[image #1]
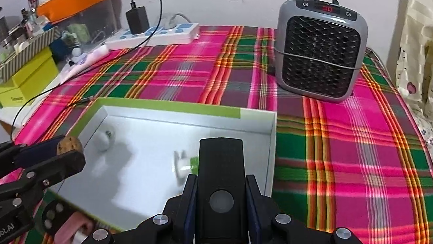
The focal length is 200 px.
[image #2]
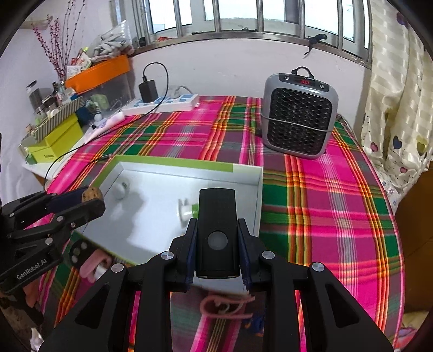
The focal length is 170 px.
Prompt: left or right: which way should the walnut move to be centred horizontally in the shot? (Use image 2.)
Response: right

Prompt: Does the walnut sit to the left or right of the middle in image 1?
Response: left

